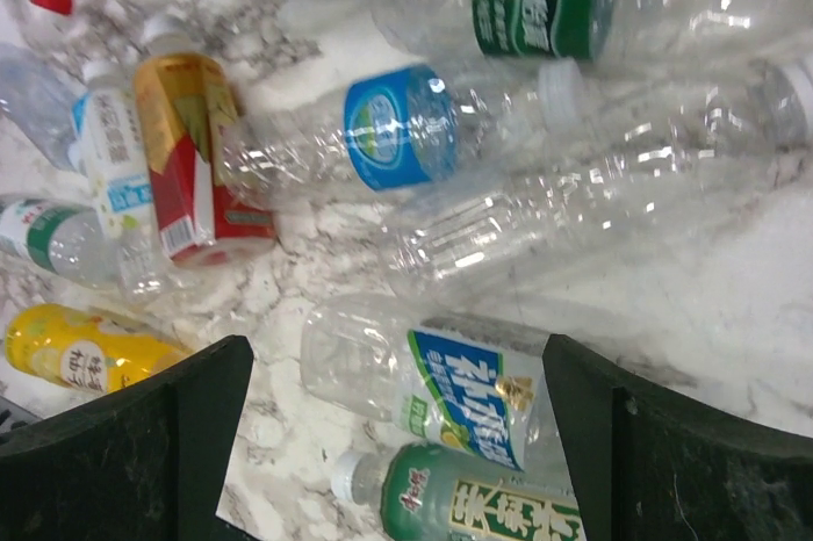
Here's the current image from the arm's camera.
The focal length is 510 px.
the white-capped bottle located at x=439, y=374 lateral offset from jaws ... right by 0.02 meters
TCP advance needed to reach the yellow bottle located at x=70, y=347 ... 0.14 meters
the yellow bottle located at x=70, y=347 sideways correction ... left by 0.28 meters
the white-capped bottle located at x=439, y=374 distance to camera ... 0.24 meters
